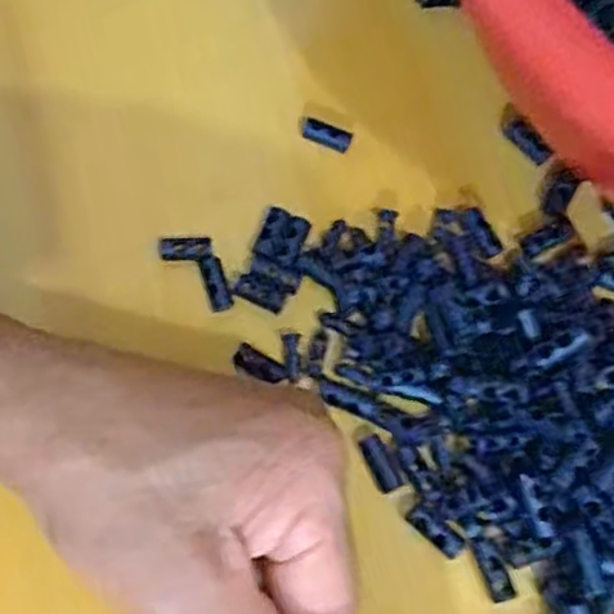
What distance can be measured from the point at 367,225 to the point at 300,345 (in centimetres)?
5.0

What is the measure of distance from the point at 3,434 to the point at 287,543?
7.5cm

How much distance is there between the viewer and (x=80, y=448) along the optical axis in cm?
19.1

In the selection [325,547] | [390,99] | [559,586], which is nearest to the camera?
[325,547]

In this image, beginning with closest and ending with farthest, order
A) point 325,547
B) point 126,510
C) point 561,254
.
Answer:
point 126,510 → point 325,547 → point 561,254

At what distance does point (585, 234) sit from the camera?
30.1 centimetres

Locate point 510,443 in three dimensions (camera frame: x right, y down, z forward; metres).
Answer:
(0.062, 0.042, 0.273)

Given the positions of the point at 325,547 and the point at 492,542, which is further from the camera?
the point at 492,542

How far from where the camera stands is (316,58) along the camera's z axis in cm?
50.4

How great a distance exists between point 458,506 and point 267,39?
0.315 metres

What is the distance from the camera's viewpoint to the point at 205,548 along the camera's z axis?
0.647 feet

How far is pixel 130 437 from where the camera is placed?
7.72 inches

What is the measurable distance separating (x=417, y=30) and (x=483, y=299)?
0.874 ft

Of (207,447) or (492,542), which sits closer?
(207,447)

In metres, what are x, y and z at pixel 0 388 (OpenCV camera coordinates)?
(-0.076, 0.020, 0.198)

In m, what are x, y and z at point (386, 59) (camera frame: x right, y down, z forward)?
(0.047, -0.152, 0.508)

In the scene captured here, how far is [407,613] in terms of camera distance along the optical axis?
266 mm

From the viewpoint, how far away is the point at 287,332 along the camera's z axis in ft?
0.932

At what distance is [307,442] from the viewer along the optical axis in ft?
0.686

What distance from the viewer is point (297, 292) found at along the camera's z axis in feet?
0.942

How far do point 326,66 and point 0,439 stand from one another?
37.2 centimetres

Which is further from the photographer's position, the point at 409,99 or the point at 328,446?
the point at 409,99
